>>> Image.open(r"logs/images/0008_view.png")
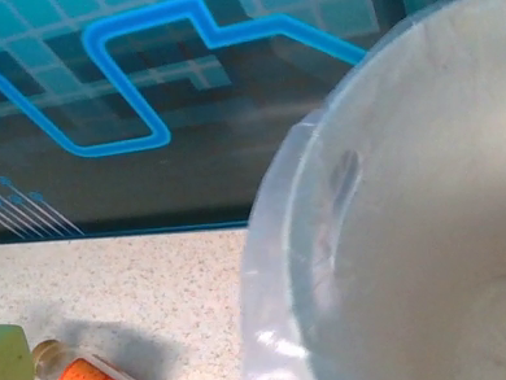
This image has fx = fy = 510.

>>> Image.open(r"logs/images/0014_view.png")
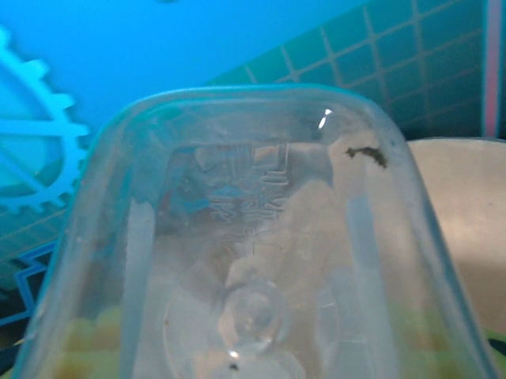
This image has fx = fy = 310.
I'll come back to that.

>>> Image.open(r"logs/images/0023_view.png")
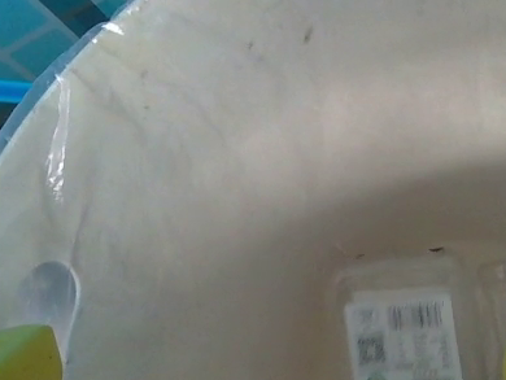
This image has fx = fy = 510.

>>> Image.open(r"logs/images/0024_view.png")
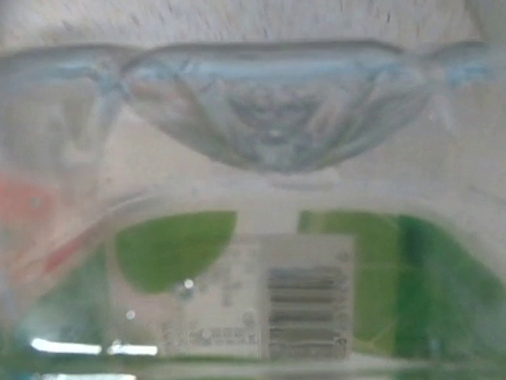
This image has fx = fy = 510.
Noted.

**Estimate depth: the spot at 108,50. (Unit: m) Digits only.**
0.28

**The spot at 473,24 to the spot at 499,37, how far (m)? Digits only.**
0.02

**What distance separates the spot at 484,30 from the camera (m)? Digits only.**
0.25

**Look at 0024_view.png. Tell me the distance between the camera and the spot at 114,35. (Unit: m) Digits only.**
0.28

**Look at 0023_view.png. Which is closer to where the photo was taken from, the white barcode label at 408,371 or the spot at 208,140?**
spot at 208,140

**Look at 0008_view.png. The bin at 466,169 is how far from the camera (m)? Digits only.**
0.30

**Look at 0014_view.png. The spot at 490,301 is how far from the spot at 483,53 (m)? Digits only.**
0.24

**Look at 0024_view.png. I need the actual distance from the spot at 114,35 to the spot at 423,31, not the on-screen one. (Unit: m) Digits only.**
0.17

